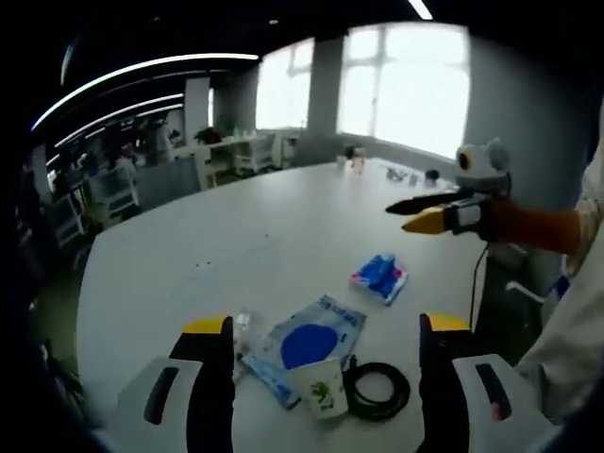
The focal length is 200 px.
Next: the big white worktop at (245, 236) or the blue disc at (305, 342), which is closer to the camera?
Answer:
the blue disc
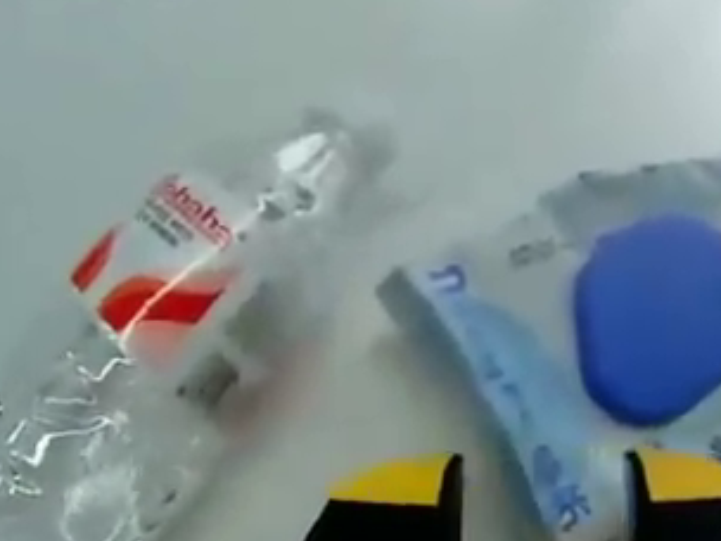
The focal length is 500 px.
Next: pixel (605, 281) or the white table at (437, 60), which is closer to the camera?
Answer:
pixel (605, 281)
